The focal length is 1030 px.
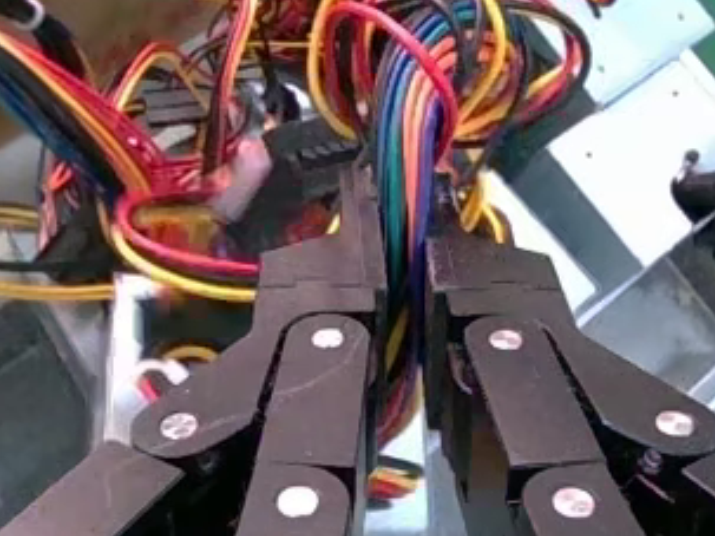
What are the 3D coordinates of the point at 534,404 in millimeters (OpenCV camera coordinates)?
(18, 14, 105)

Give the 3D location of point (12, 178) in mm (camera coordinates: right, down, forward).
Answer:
(-171, -45, 502)

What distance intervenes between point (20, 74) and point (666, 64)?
0.284 m

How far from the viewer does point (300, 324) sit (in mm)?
122

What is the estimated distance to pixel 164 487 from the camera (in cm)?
9.5

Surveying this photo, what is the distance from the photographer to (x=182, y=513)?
0.098 m

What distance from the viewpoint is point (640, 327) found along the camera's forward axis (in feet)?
1.888

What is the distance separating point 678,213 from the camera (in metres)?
0.427

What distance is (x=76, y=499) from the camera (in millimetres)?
92

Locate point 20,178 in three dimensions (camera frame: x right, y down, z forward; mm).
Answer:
(-168, -45, 504)

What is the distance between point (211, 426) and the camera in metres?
0.104

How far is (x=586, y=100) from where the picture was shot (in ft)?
1.429

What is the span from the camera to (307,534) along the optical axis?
88 millimetres
